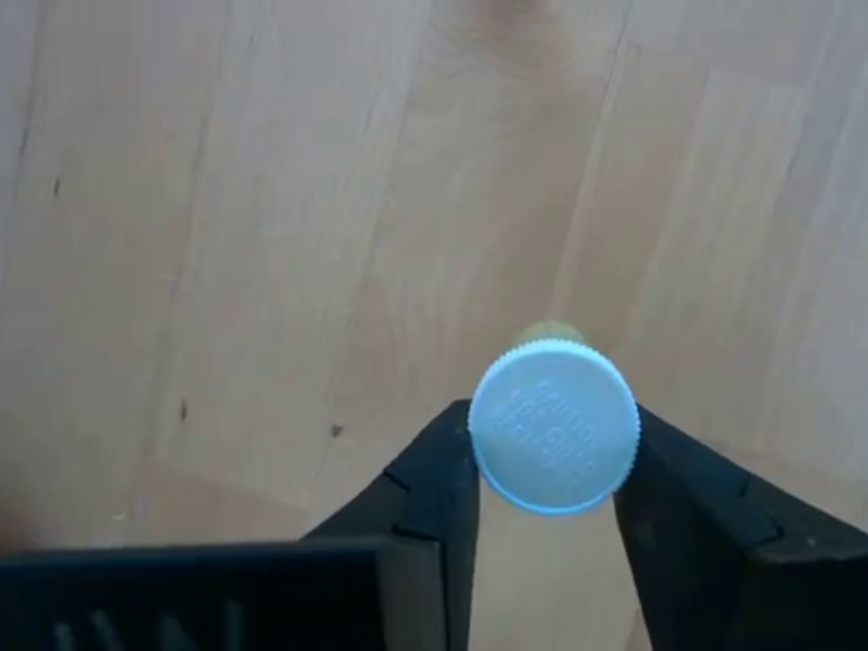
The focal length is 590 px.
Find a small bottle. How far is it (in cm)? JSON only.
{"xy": [552, 431], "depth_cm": 8.2}
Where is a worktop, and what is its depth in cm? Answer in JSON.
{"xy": [178, 216], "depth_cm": 13.1}
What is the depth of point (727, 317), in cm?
13.6
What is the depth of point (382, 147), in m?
0.129
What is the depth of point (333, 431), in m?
0.140
